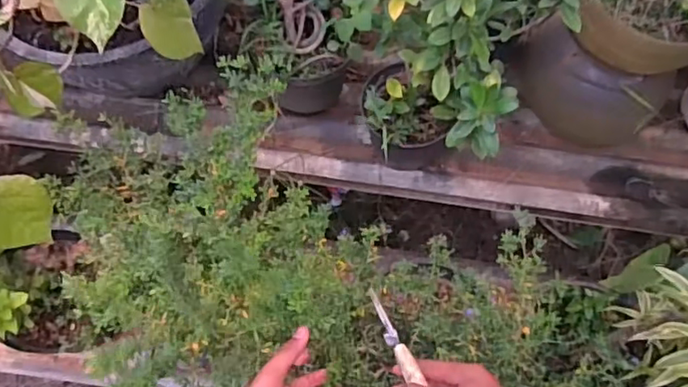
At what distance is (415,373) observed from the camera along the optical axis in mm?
497

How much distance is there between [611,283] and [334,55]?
22.07 inches

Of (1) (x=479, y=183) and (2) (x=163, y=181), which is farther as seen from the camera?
(1) (x=479, y=183)

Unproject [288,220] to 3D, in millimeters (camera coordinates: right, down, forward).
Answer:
(-68, 36, 732)

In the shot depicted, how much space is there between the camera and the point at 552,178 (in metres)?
0.994

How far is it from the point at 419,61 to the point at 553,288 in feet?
1.591

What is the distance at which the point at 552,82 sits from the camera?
1.035m

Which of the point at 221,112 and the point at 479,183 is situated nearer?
the point at 221,112

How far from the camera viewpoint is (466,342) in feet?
2.227

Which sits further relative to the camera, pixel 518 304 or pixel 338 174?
pixel 338 174

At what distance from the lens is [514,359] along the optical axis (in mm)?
687

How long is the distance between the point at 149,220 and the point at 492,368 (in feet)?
1.532

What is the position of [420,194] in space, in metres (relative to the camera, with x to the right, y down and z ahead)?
(0.129, 0.005, 0.983)

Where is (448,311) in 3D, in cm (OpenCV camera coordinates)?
(13.0, 14.8, 71.3)

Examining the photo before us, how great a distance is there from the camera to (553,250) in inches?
69.77

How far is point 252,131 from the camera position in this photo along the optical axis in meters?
0.699

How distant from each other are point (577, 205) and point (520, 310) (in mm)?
313

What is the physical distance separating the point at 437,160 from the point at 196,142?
0.430 meters

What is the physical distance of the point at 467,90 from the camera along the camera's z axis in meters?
0.759

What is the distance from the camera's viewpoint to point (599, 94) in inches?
37.87

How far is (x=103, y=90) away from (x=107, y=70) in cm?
4.3
